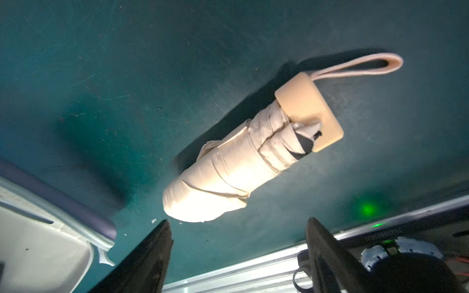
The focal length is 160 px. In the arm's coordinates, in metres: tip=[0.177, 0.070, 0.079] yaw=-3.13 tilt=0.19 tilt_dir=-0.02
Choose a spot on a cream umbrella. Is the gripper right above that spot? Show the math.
Cream umbrella: pixel (236, 172)
Going straight down, the gripper lands at: (243, 186)
Gap right in the image ≈ -0.007 m
Gap up in the image ≈ 0.012 m
Image right, in the arm's axes = (cos(yaw), sin(yaw)) = (cos(-3.13), sin(-3.13)) = (-1.000, -0.012)
Image up, in the arm's axes = (-sin(yaw), cos(yaw)) = (0.012, -1.000)
Move = gap right * image right + gap up * image up = -0.007 * (-1.000, -0.012) + 0.012 * (0.012, -1.000) = (0.007, -0.012) m
Goal = tip + move = (0.177, 0.070) + (0.007, -0.012) = (0.184, 0.058) m
Distance to move = sqrt(0.007^2 + (-0.012)^2) = 0.014 m
Lined up (within 0.02 m)? 0.014 < 0.02, so yes
